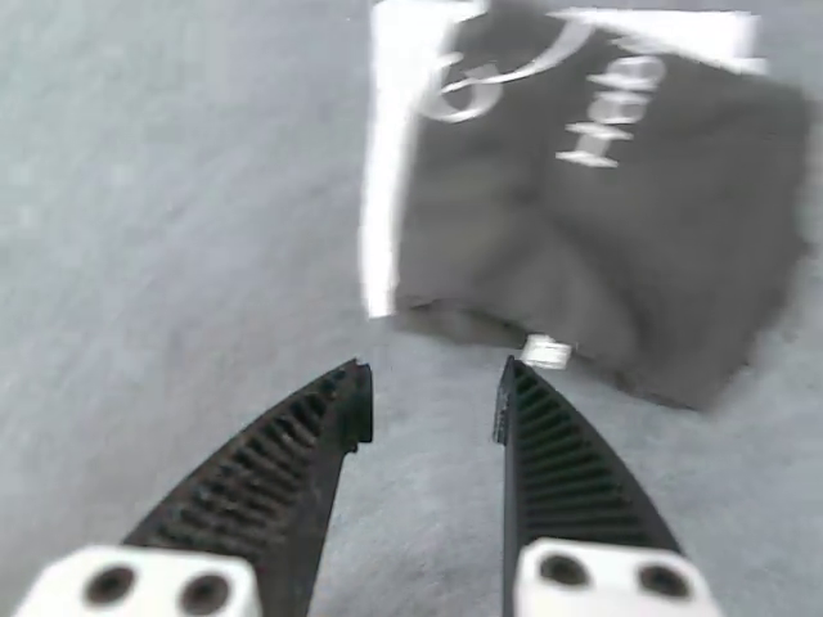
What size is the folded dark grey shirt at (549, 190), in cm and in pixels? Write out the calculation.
Physical span: about 17.4 cm
Edge pixels: (415, 151), (795, 262)
Span in the image = sqrt((795 - 415)^2 + (262 - 151)^2) = 396 px
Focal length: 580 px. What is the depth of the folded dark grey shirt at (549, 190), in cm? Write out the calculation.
Distance = focal length * physical span / span in the image = 580 * 17.4 / 396 = 25.5 cm
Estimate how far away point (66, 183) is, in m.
0.275
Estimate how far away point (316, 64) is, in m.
0.275
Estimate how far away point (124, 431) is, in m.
0.281
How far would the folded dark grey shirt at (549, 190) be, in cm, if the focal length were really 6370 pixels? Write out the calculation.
Distance = focal length * physical span / span in the image = 6370 * 17.4 / 396 = 279.9 cm
